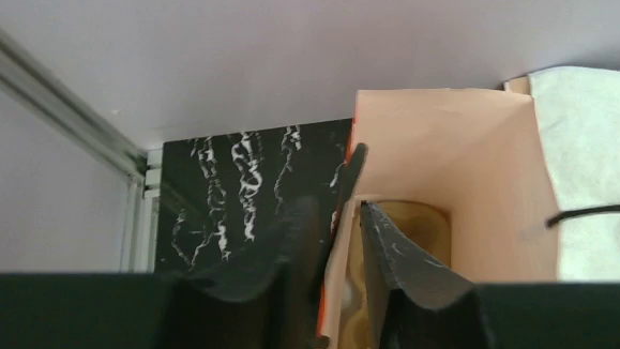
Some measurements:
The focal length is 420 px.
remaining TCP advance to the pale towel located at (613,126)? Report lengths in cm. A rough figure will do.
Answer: Roughly 25 cm.
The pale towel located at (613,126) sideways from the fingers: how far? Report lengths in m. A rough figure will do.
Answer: 0.30 m to the right, more or less.
